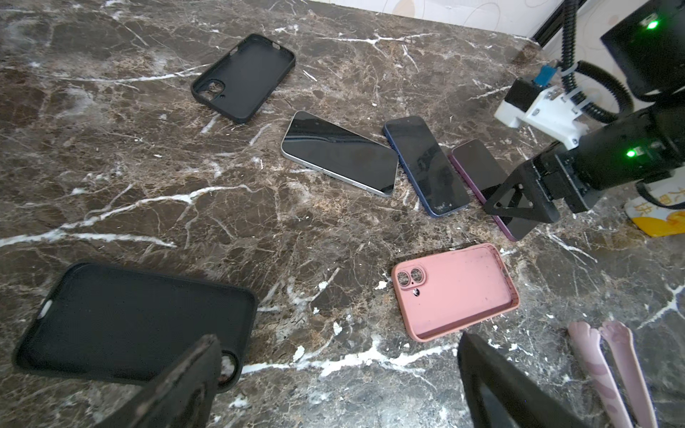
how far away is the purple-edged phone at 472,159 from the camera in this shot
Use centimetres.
35.3 cm or so.
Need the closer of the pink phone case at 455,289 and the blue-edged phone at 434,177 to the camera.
The pink phone case, by the look of it.
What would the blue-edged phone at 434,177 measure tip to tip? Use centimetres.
My estimate is 14.5 cm.
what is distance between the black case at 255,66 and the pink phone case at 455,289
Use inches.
Estimated: 14.5 in.
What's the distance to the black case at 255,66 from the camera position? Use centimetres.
Looks like 33.0 cm.
